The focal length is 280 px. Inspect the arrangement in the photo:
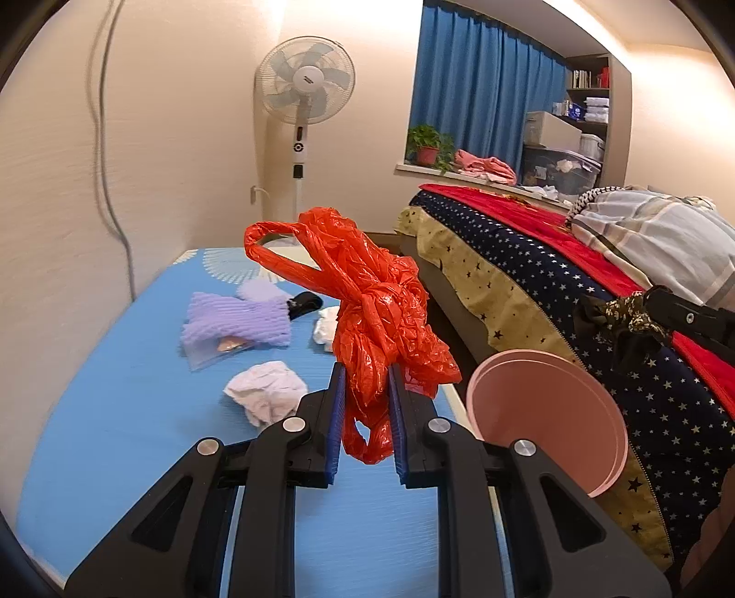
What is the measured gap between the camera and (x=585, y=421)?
30.6cm

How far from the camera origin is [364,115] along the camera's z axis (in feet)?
4.273

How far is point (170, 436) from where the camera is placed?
0.199 meters

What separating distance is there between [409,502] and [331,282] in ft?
0.607

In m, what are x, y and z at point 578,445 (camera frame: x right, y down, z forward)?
(0.324, 0.223, 0.302)

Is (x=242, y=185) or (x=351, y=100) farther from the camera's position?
(x=351, y=100)

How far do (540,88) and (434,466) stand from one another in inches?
124.21

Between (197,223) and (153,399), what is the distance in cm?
53.4

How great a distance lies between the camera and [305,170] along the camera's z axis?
1.406m

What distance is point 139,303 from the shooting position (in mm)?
347

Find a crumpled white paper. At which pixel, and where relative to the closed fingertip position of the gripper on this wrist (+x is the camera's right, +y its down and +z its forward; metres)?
(268, 392), offset (-0.095, 0.053, 0.120)

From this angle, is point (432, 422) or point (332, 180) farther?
point (332, 180)

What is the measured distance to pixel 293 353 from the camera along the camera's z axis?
13.10 inches

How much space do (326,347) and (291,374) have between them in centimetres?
7.1

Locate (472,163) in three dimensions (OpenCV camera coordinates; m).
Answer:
(0.687, -0.902, 1.624)

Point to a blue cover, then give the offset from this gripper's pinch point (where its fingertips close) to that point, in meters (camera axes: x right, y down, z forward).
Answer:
(137, 413), offset (-0.243, 0.084, 0.076)

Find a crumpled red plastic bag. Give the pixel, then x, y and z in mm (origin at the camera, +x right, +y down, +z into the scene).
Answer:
(376, 312), at (4, 5, 132)

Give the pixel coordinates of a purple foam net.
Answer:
(238, 316)

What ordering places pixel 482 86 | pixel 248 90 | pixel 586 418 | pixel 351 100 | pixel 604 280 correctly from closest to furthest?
pixel 586 418, pixel 604 280, pixel 248 90, pixel 351 100, pixel 482 86

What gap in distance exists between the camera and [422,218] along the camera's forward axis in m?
0.971

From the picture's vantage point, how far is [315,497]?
0.182 m
